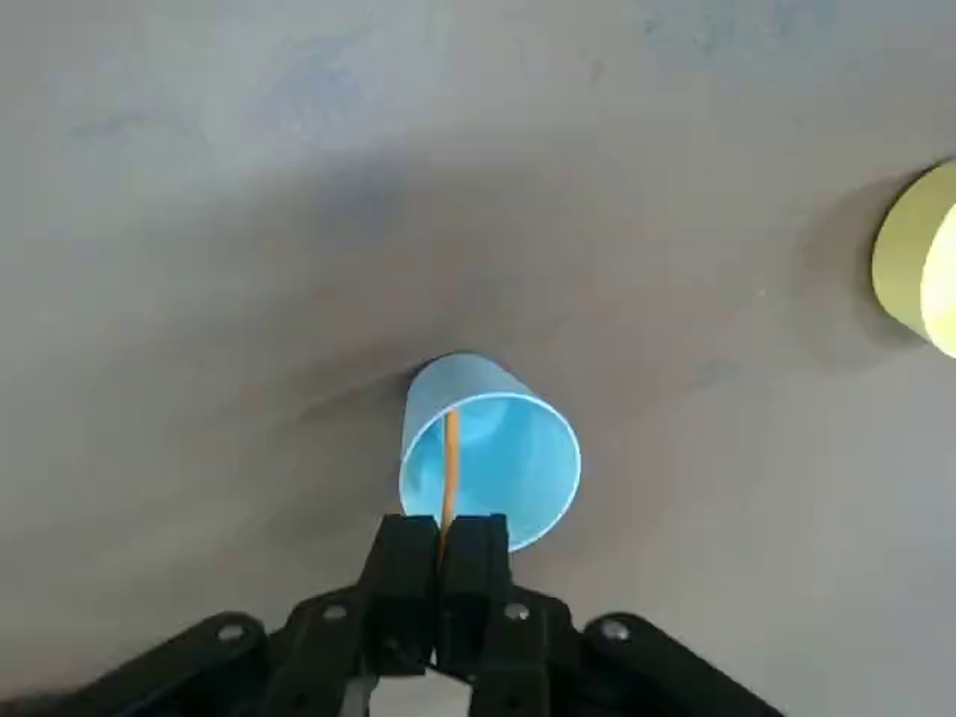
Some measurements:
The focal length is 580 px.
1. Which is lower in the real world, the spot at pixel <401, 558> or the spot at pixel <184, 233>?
the spot at pixel <184, 233>
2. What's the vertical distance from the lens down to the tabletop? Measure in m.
around 0.280 metres
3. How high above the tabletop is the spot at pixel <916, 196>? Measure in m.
around 0.015 metres
